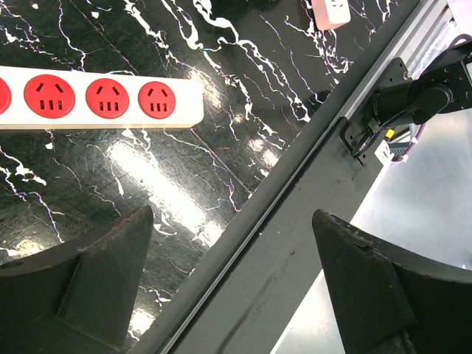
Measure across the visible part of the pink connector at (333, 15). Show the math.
True size ≈ 4.9 cm
Edge pixels: (315, 15), (349, 15)
Size in pixels = 349 − 315 = 34 px
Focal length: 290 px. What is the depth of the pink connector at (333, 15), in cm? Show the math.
Depth = focal length × true size / size in pixels = 290 × 4.9 / 34 = 41.8 cm
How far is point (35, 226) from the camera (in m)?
0.260
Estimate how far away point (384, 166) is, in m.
0.486
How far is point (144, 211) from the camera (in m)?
0.140
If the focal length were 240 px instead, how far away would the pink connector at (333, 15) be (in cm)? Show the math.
Depth = focal length × true size / size in pixels = 240 × 4.9 / 34 = 34.6 cm
